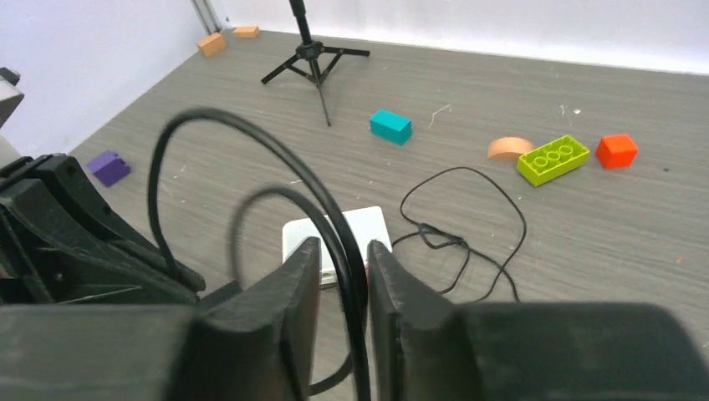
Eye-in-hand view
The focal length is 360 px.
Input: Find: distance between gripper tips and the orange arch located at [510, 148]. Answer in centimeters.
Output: 33.0 cm
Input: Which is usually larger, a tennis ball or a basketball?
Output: A basketball
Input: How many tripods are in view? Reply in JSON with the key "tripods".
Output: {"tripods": 1}
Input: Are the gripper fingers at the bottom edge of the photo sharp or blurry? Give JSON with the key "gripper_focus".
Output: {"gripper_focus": "blurry"}
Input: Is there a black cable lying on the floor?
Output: Yes, there is.
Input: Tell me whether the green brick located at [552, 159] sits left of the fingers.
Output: Nope
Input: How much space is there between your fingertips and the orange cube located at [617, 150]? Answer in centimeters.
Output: 36.0 cm
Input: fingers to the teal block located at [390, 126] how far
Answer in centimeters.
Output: 33.0 cm
